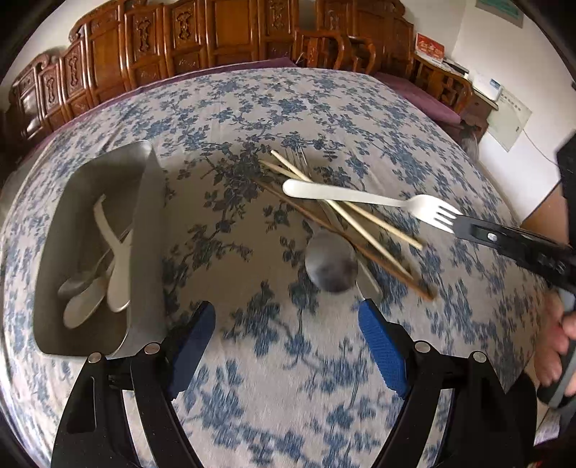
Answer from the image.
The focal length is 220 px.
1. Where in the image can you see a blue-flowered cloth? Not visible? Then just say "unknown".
<288, 115>
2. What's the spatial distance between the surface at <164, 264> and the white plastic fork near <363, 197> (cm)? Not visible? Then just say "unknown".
17.6 cm
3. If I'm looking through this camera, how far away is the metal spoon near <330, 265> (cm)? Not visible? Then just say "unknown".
17.3 cm
